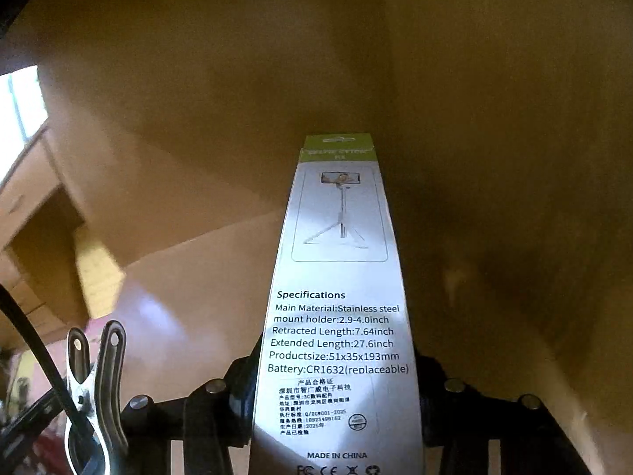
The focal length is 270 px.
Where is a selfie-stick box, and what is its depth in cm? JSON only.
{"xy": [341, 321], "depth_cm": 9.5}
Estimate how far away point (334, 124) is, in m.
0.237
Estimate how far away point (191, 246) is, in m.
0.279
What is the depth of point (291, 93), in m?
0.208
